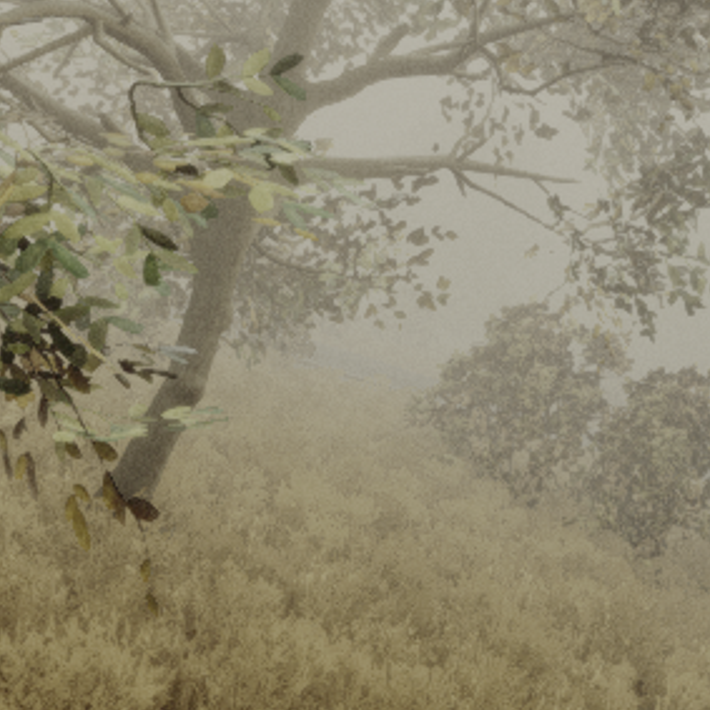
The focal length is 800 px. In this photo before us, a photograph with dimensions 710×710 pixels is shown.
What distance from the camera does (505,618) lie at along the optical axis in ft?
25.5

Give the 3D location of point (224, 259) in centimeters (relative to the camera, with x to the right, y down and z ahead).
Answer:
(-114, -93, 755)

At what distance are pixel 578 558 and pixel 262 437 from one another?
4.60m

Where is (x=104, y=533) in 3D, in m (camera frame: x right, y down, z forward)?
(-1.79, 1.23, 6.74)

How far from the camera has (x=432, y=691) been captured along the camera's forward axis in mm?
5533

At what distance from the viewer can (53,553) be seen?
265 inches

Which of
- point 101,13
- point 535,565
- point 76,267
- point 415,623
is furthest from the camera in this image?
point 535,565

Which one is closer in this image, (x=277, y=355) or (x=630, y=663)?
(x=630, y=663)

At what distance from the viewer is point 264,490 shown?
9906 mm

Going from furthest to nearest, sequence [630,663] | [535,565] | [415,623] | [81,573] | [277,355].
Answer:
[277,355] → [535,565] → [630,663] → [415,623] → [81,573]

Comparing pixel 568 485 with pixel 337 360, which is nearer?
pixel 568 485

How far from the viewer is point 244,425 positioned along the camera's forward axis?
11329 millimetres

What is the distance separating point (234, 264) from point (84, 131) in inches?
67.0

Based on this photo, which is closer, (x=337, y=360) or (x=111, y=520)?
(x=111, y=520)

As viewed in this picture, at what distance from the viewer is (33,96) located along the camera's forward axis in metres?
7.01

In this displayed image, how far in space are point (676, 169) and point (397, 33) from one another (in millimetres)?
3239

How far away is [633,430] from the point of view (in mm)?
13549

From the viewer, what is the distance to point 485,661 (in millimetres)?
6896

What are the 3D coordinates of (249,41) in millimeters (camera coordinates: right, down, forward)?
(-1103, -3360, 8346)

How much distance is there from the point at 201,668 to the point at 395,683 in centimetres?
120

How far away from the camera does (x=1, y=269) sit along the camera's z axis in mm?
3000

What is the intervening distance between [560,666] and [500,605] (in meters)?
0.73
